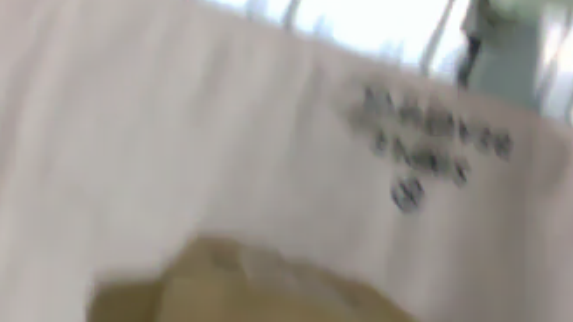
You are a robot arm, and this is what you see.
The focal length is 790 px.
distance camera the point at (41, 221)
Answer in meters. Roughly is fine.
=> About 0.44 meters.
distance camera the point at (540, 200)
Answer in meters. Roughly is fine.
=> About 0.44 meters.
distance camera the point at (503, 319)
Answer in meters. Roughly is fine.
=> About 0.44 meters.
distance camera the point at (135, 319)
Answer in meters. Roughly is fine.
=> About 0.28 meters.
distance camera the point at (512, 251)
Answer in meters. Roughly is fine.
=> About 0.44 meters.
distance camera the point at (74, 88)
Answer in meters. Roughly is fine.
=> About 0.44 meters.
